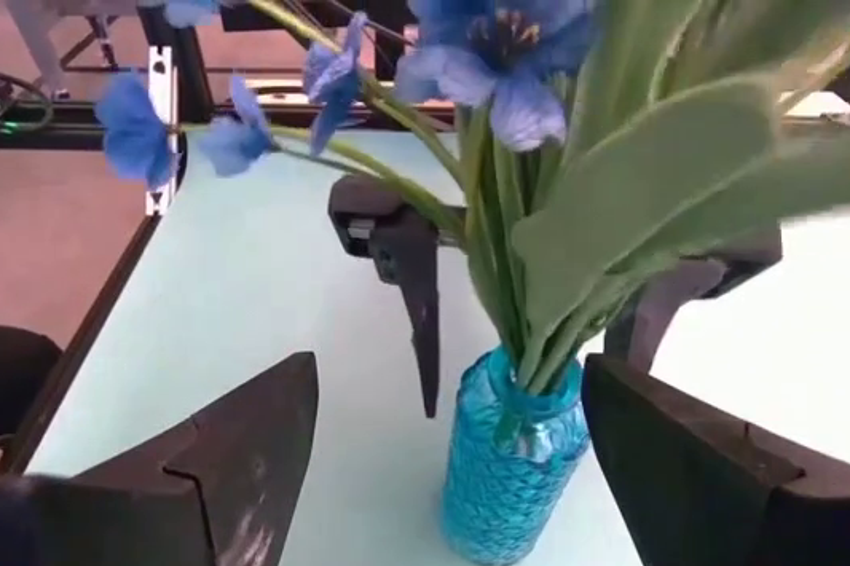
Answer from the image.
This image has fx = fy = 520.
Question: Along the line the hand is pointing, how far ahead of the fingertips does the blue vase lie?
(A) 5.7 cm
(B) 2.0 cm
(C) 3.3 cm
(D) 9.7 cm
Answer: (A)

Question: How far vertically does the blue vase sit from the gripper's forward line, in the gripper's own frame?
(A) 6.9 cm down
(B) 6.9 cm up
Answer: (A)

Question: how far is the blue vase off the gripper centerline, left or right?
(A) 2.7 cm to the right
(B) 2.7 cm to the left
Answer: (A)

